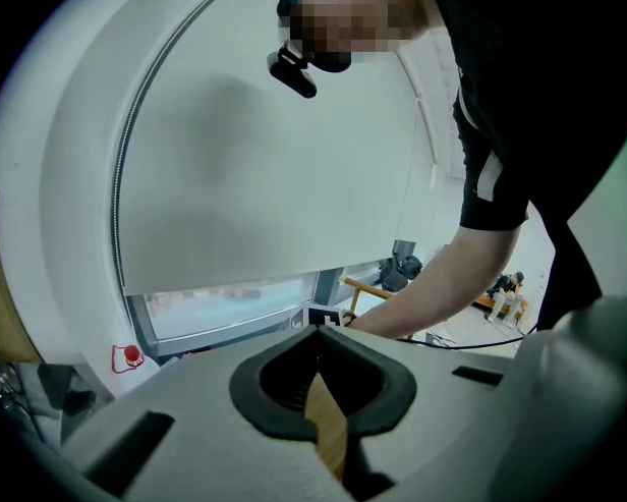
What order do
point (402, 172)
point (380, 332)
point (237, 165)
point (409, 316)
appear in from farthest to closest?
1. point (402, 172)
2. point (237, 165)
3. point (380, 332)
4. point (409, 316)

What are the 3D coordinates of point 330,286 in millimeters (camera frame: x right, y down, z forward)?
(102, 218, 916)

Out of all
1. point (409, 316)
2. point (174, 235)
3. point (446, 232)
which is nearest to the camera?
point (409, 316)

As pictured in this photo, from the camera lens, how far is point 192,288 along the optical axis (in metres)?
0.34

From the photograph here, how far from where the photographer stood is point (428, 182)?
2166 millimetres

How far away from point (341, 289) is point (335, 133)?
97.3 centimetres

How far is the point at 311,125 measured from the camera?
445mm

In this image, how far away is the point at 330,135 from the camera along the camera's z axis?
510 mm

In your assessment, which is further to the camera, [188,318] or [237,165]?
[188,318]

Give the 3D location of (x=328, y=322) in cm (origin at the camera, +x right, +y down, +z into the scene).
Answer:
(2.2, 10.6, 21.3)

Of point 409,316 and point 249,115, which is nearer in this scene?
point 409,316

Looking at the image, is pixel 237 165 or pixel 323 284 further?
pixel 323 284

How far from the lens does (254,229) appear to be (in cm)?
42.9

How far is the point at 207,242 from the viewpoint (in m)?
0.35

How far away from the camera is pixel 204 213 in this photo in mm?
323

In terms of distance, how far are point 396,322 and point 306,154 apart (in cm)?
53.5

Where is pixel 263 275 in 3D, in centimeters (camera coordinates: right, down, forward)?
(-16.7, 8.1, 48.9)

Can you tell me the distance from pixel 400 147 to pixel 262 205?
1229 mm

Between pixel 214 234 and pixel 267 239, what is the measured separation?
0.16m

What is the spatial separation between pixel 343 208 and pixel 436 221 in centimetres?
366.2

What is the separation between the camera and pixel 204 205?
318 mm

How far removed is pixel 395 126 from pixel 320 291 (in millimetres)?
1300

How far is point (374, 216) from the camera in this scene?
0.93 meters
